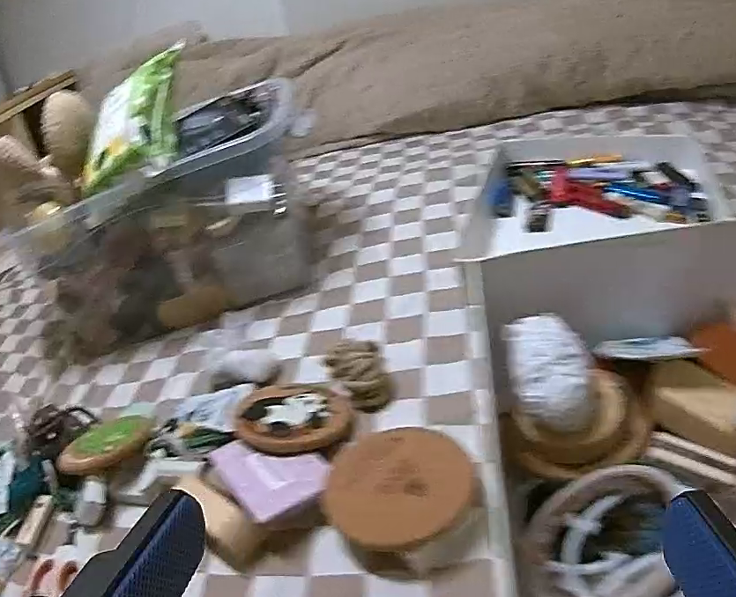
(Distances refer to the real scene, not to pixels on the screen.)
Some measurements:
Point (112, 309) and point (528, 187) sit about 54.5 cm from each other.
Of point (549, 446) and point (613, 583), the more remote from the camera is point (549, 446).
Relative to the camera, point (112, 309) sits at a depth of 62.1 cm.
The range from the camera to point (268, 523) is 32.1 cm.
